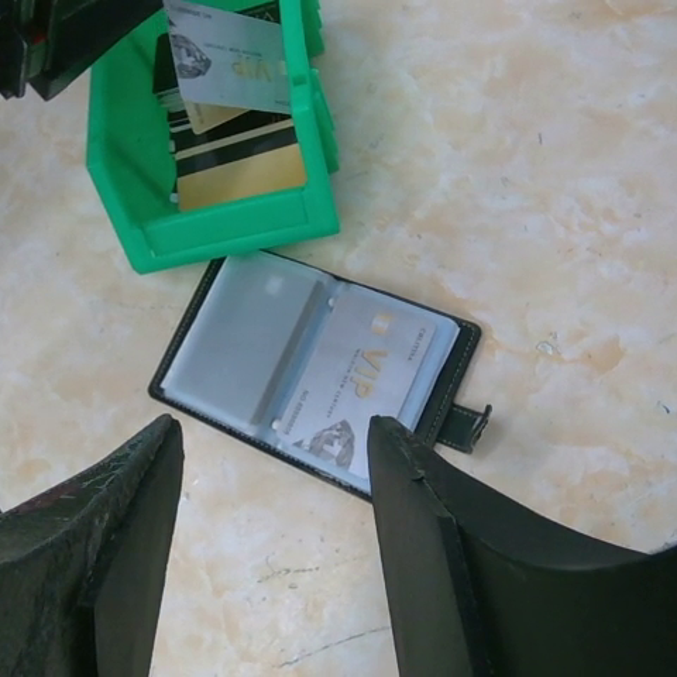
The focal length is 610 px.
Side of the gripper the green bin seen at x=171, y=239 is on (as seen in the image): left
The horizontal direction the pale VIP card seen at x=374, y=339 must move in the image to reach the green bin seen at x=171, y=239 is left.
